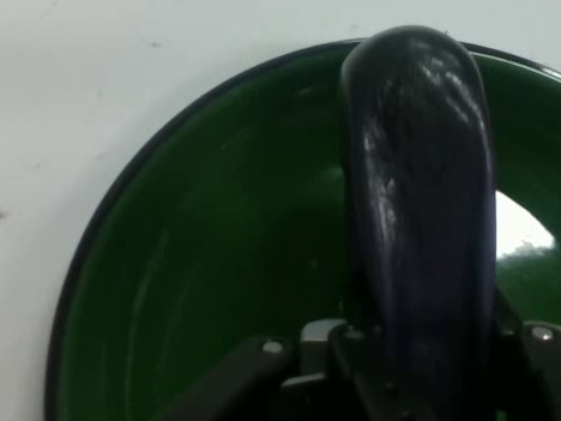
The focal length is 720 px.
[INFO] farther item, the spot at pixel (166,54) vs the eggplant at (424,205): spot at pixel (166,54)
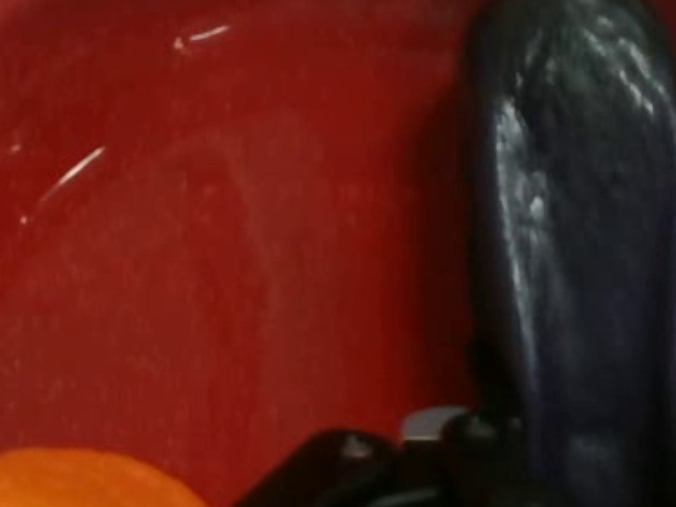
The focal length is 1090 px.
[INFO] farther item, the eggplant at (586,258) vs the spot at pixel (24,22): spot at pixel (24,22)
